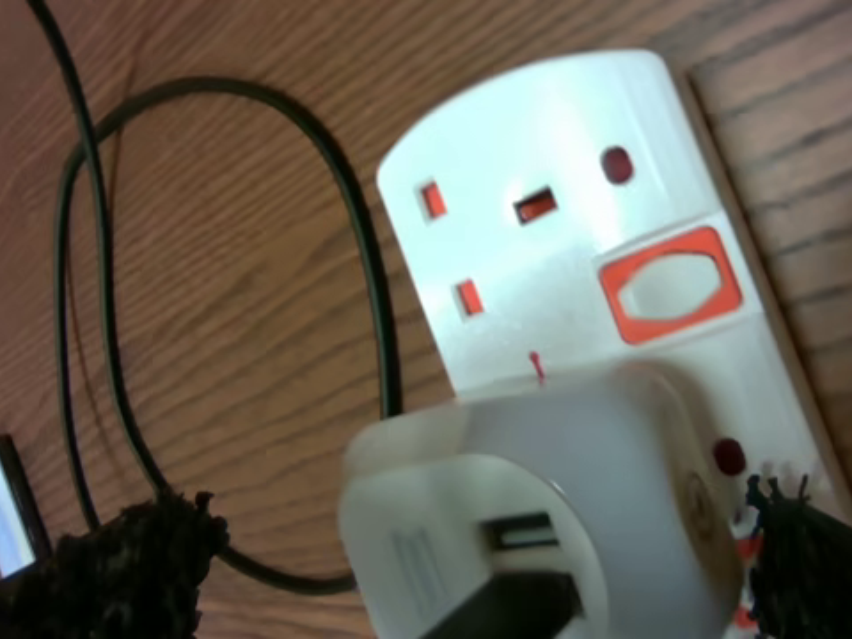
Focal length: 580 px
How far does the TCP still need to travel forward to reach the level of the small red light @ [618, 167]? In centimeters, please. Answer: Around 3.2 cm
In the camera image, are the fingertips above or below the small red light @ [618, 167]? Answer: Below
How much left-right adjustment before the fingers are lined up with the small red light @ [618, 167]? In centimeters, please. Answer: 2.3 cm right
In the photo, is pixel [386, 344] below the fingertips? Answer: No
